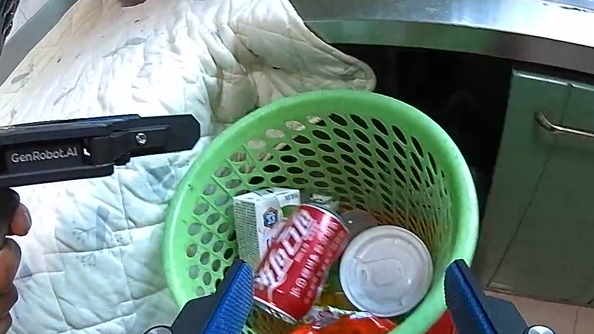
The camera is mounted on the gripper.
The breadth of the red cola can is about 6.1 centimeters.
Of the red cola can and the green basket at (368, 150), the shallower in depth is the red cola can.
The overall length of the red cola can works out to 11.2 centimeters.
